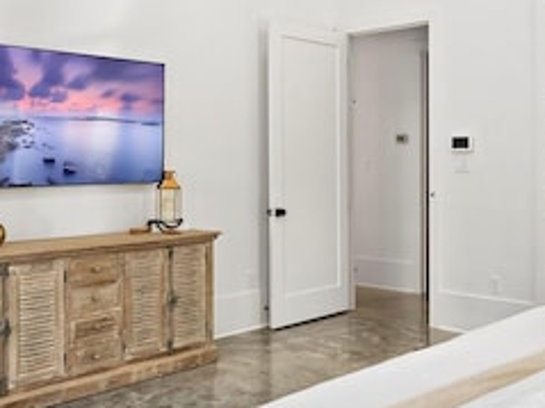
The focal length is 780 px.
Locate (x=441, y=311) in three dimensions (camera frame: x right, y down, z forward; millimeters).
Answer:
(1262, 800, 5651)

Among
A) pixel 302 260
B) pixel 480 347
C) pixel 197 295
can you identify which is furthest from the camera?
pixel 302 260

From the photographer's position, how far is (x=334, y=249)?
6.20 m

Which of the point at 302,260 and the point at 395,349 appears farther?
the point at 302,260

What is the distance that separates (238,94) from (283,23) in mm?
607

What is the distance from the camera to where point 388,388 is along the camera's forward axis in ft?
5.97

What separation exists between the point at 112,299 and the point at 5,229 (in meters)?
0.72

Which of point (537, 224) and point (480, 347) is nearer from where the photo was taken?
point (480, 347)

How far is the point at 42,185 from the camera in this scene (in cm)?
463

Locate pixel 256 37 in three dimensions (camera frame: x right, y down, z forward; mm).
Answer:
(-94, -1207, 5861)

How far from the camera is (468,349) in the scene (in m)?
2.14

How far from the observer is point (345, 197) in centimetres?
628

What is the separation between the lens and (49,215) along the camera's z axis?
4715mm

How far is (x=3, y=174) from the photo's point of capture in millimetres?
4438

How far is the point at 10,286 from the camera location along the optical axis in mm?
3952

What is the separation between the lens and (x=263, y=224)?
5888 millimetres

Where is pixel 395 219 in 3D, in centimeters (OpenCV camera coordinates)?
(123, 16, 759)

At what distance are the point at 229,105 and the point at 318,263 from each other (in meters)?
1.39

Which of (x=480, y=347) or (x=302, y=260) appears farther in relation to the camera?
(x=302, y=260)

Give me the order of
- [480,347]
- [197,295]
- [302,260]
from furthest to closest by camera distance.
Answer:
1. [302,260]
2. [197,295]
3. [480,347]

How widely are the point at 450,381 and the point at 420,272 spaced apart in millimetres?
5631

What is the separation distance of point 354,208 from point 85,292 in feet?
13.1

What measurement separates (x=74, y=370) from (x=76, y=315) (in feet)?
0.95
